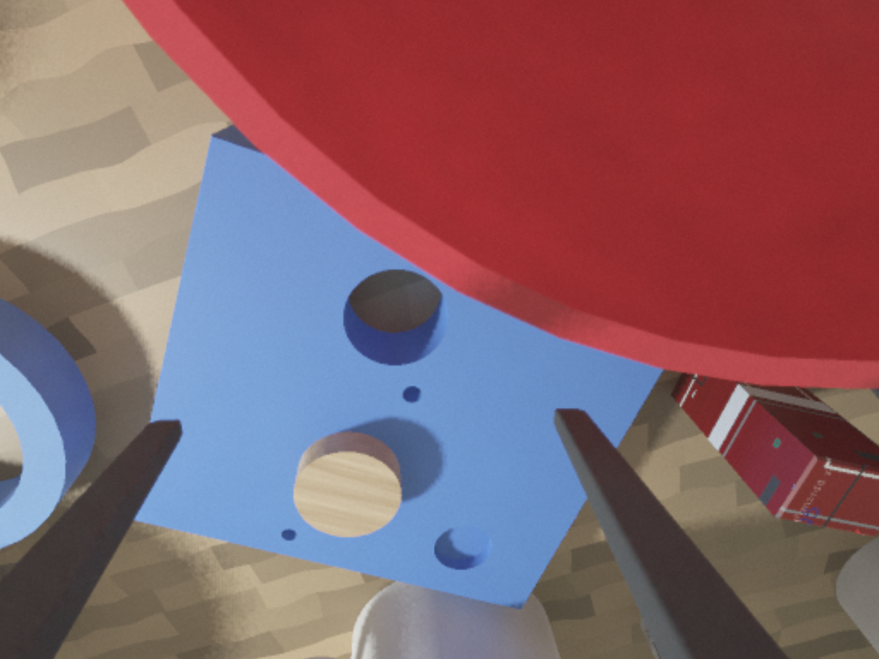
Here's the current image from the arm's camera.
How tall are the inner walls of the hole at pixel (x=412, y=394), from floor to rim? About 6 mm.
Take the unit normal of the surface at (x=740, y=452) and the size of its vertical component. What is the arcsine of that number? About 0°.
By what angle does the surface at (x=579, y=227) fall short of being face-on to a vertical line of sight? About 76°.
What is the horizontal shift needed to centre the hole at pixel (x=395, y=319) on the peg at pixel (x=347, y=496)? About 64 mm.
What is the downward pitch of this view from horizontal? About 64°.
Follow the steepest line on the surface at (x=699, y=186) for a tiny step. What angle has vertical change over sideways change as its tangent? About 65°.
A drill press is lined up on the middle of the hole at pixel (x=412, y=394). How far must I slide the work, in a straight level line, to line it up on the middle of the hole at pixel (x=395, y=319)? About 29 mm.
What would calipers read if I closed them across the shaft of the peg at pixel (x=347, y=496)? About 37 mm.
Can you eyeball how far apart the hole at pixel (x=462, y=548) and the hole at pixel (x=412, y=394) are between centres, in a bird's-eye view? About 73 mm.
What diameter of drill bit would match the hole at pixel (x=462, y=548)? About 23 mm.
